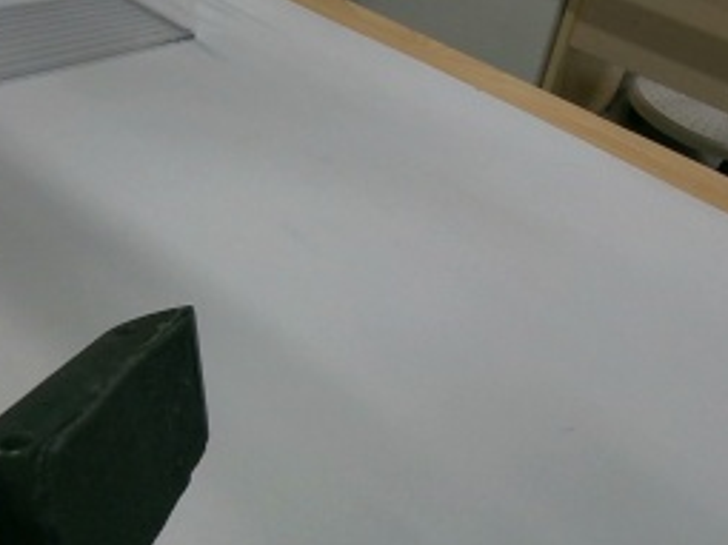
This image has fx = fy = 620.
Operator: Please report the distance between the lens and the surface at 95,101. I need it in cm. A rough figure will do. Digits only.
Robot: 37
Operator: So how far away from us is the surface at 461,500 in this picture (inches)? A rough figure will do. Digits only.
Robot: 8
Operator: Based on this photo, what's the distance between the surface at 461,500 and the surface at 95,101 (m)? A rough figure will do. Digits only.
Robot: 0.30
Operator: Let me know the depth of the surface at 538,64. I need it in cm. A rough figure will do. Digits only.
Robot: 149
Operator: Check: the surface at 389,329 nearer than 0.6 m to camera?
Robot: yes
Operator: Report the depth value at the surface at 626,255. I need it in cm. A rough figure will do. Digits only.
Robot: 32
